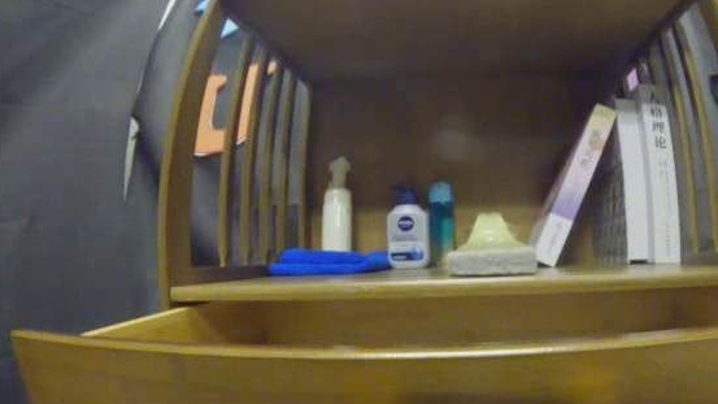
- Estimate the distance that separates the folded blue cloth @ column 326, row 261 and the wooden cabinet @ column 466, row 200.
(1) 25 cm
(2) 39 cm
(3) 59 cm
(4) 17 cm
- (1)
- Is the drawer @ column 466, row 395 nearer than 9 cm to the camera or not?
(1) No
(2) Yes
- (1)
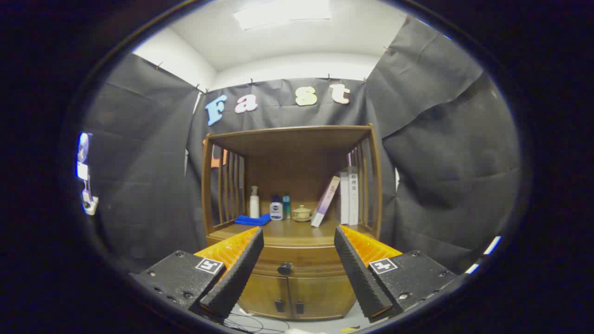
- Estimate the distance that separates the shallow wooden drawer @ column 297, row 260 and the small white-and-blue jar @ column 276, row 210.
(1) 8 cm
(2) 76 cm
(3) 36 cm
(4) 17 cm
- (3)
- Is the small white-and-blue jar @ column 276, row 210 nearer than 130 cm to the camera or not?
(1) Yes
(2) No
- (1)
